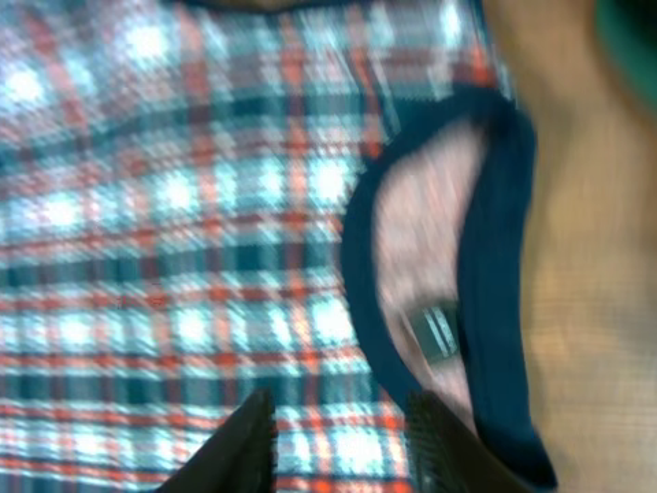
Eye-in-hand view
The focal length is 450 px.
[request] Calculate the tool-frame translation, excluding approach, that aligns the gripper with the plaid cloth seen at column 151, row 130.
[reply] Left by 110 mm / up by 28 mm
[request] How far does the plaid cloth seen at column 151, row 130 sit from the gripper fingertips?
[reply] About 207 mm
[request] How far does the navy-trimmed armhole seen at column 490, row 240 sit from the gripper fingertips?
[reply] About 119 mm
